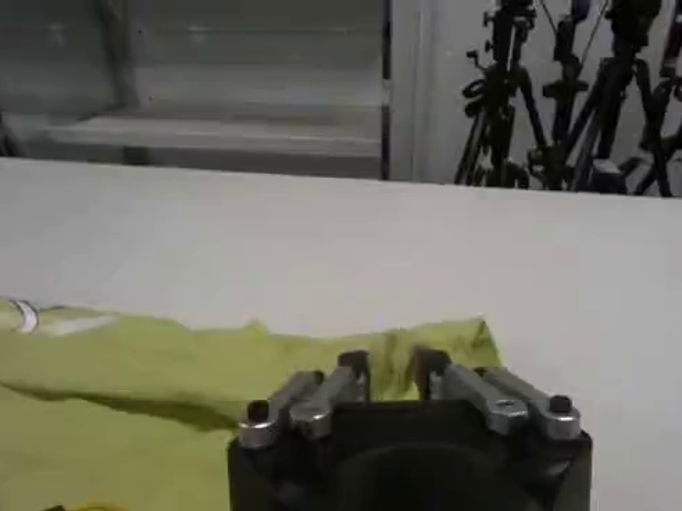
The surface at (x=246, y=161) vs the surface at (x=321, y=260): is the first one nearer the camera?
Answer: No.
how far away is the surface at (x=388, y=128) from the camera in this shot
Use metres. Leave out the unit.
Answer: 0.934
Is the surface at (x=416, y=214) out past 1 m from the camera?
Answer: No.
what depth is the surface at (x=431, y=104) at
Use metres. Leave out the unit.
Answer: 1.455
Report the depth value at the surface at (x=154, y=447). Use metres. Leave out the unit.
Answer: 0.245
